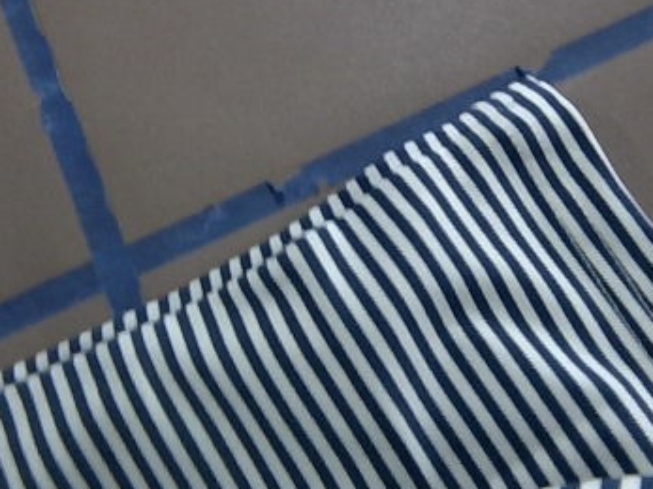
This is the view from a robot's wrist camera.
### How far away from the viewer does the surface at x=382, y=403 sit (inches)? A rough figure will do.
Approx. 9 inches.

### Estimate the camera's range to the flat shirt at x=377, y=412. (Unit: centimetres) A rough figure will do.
Approx. 22 centimetres.

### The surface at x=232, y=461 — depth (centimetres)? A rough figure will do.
Approx. 22 centimetres.

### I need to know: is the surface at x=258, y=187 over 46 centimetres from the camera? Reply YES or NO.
NO.

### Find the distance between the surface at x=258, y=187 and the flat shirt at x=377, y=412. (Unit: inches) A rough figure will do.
Approx. 3 inches.

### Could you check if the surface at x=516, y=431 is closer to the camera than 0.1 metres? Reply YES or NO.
NO.

